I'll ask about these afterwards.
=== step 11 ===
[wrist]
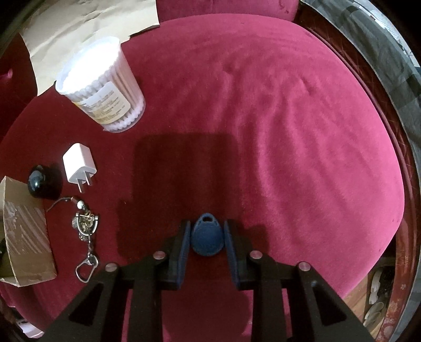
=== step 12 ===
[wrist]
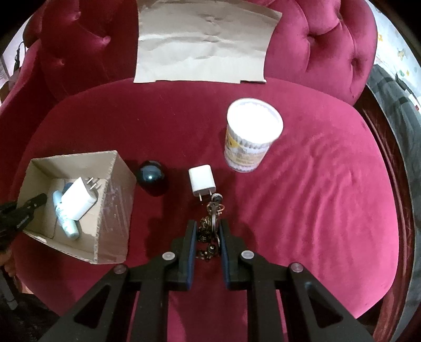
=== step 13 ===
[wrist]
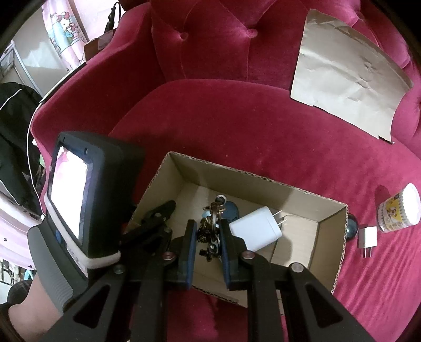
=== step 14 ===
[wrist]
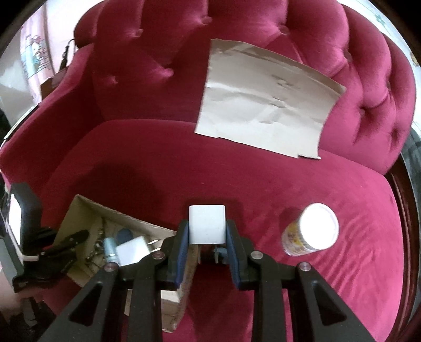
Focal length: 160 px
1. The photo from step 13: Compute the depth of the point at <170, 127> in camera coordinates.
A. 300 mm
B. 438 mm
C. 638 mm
A. 300 mm
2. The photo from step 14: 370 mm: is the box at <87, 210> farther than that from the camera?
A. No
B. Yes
A. No
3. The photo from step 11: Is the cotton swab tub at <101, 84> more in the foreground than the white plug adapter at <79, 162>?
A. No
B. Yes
B. Yes
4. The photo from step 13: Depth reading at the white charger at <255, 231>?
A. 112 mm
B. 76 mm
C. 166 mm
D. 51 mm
C. 166 mm
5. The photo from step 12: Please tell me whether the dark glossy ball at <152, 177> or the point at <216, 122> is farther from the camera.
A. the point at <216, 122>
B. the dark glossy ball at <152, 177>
A. the point at <216, 122>
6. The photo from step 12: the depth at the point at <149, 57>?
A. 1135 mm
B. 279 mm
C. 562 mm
B. 279 mm
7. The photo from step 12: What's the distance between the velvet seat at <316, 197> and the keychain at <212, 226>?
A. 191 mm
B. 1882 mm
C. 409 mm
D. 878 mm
A. 191 mm
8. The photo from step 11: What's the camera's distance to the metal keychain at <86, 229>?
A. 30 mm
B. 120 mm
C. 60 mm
B. 120 mm
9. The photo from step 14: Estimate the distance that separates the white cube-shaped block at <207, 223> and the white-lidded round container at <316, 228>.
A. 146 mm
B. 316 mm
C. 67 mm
A. 146 mm
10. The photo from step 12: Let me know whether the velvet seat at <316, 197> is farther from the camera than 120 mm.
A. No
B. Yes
B. Yes
